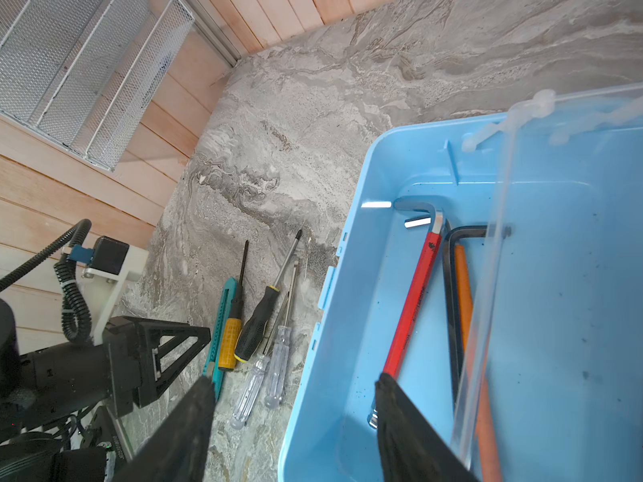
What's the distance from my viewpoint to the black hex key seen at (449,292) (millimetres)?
222 mm
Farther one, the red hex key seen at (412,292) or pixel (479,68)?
pixel (479,68)
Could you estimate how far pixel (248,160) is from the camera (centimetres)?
45.9 cm
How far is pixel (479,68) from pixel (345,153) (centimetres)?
15.3 cm
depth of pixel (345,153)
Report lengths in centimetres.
34.7 cm
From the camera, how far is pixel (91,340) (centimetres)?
22.0 cm
